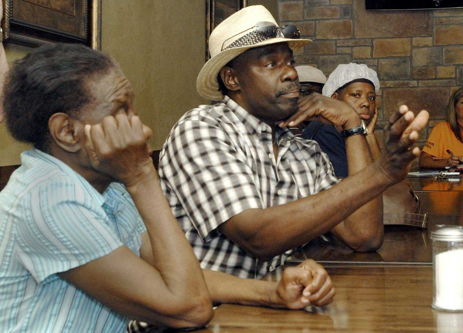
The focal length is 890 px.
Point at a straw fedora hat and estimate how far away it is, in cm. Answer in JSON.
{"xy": [233, 50], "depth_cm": 234.7}
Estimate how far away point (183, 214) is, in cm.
219.4
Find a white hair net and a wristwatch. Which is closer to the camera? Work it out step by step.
White hair net: pixel (349, 77), depth ≈ 371.8 cm
Wristwatch: pixel (355, 131), depth ≈ 244.9 cm
Comparison: 244.9 < 371.8
Closer: wristwatch
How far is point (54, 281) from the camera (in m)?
1.70
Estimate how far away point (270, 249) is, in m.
2.08
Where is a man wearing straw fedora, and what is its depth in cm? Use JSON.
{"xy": [266, 163], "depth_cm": 229.4}
